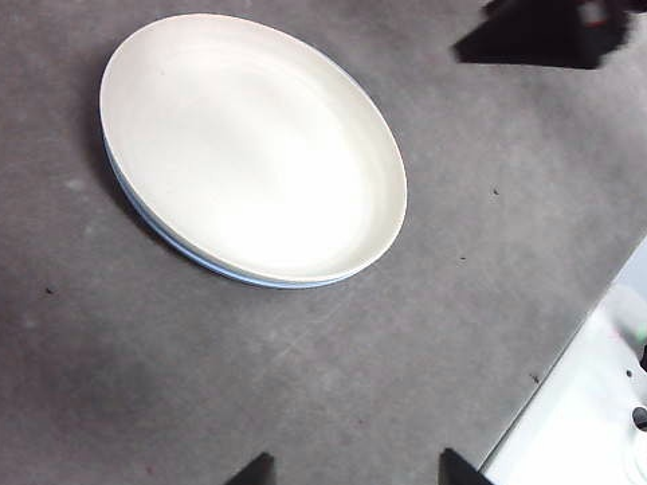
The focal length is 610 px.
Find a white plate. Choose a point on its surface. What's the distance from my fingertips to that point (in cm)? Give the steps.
Where the fingertips would meet: at (363, 469), depth ≈ 12.3 cm
White plate: at (255, 140), depth ≈ 41.9 cm
Ahead = object depth - fingertip depth = 41.9 - 12.3 = 29.6 cm
Right of the fingertips ≈ -7.2 cm
Down from the fingertips ≈ -15.5 cm
Distance = sqrt(ahead^2 + right^2 + down^2) = sqrt(29.6^2 + (-7.2)^2 + (-15.5)^2) = 34.2 cm
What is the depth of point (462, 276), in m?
0.47
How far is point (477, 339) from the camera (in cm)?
44.8
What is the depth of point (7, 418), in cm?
29.9
